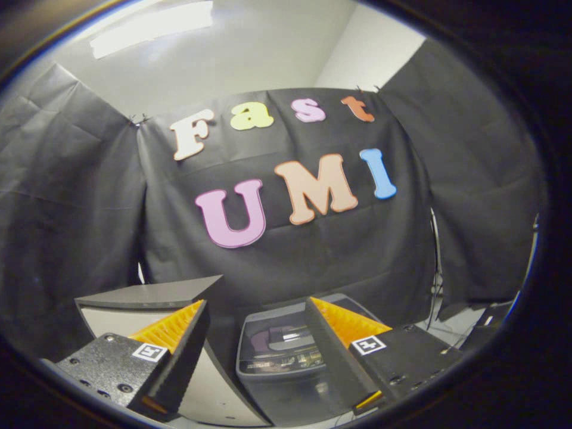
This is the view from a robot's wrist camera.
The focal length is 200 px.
camera depth of the surface at (112, 189): 0.55 meters
the pale cabinet located at (134, 313) to the surface at (335, 202) dist: 0.84 meters
distance from camera to the surface at (206, 148): 0.85 meters
closer to camera (the pale cabinet located at (134, 313) vs the surface at (337, 83)): The pale cabinet located at (134, 313)
depth of the surface at (393, 284): 0.80 meters
camera depth of the surface at (365, 90): 1.15 meters
the surface at (365, 90) distance from the surface at (206, 148): 1.32 meters
the surface at (335, 202) distance to camera: 0.85 meters
